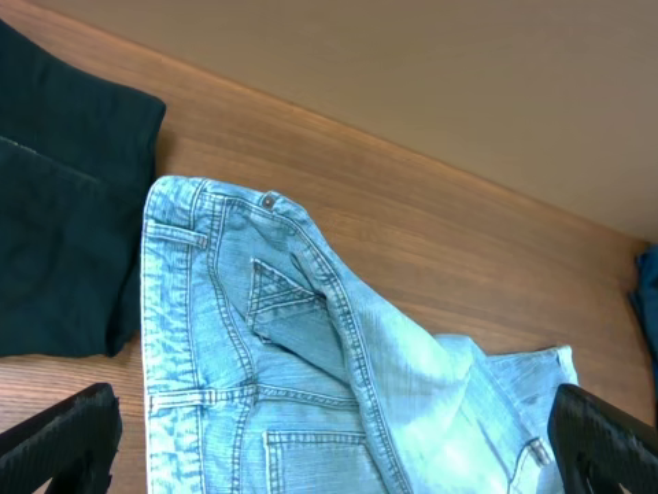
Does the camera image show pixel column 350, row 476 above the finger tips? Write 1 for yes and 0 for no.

0

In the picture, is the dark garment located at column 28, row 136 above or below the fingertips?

Above

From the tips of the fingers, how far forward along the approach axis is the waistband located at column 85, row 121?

About 12.7 inches

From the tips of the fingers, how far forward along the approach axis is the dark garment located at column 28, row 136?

About 11.3 inches

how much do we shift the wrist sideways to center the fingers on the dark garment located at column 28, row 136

Left 9.9 inches

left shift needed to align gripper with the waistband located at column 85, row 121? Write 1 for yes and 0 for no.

1

